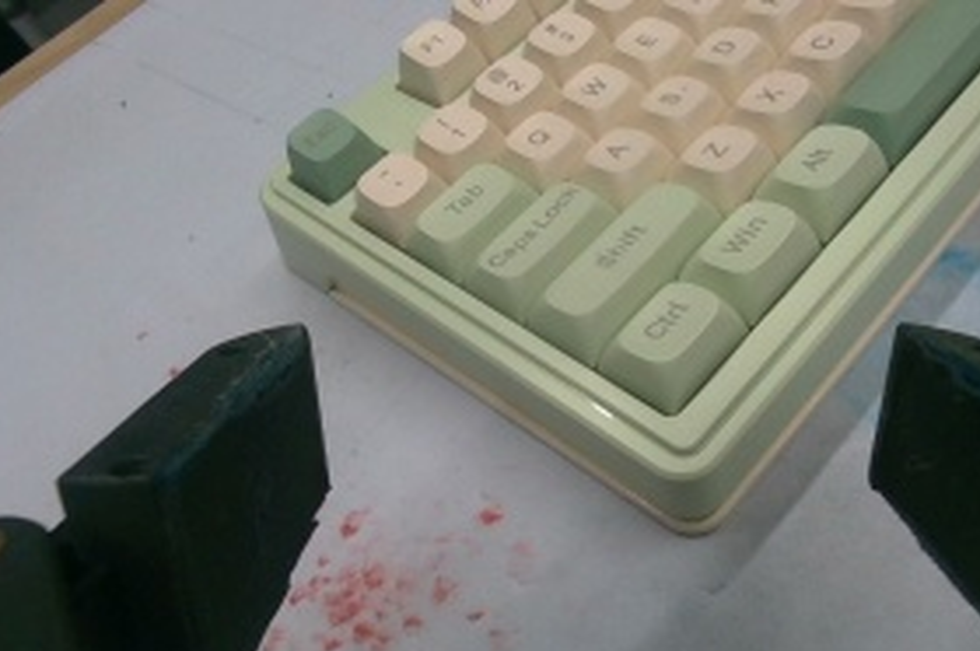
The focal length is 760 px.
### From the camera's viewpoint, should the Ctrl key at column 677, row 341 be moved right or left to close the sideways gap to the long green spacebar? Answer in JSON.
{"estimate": "right"}

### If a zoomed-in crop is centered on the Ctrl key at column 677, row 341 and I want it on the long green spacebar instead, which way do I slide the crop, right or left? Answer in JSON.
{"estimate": "right"}

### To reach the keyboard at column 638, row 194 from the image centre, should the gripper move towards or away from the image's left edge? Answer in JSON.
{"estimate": "away from"}

